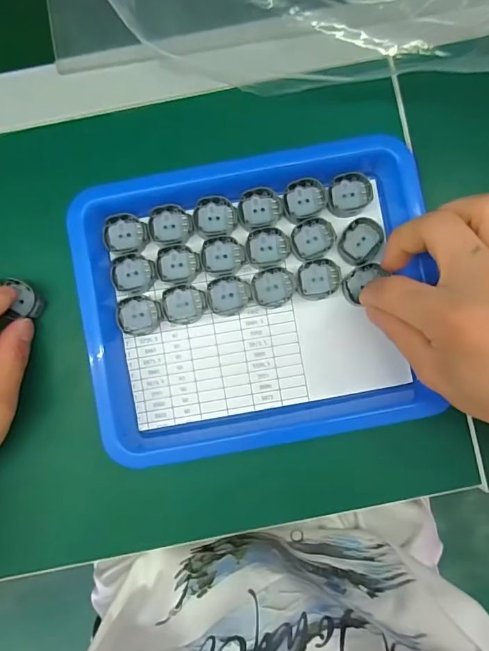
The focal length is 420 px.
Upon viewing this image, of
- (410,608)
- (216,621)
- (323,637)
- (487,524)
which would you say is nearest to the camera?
(323,637)

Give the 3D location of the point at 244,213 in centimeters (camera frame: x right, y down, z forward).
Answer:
(0.0, -7.3, 27.2)

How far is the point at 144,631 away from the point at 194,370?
0.574ft

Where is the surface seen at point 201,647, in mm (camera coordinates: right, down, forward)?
(-26, 194, 253)

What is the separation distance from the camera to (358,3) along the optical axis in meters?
0.279

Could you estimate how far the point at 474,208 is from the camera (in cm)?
20.9

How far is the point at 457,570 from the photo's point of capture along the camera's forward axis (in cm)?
98.1

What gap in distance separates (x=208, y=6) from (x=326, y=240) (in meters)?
0.184

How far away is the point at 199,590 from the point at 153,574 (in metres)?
0.052

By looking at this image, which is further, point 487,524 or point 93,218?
point 487,524

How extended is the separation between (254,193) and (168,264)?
0.073m

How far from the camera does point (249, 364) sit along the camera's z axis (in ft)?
0.903

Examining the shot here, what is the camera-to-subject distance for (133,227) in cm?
27.4

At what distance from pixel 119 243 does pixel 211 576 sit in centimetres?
23.0

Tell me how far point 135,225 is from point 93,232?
0.087ft

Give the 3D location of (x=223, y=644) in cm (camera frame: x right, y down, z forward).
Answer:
(-1.2, 18.7, 24.7)

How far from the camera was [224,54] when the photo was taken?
0.905ft

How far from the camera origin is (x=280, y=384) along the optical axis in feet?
0.899

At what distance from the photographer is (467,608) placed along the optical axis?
31.1cm

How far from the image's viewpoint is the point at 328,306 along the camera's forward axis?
0.906 ft

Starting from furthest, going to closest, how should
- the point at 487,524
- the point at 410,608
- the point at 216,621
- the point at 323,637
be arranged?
the point at 487,524 > the point at 410,608 > the point at 216,621 > the point at 323,637
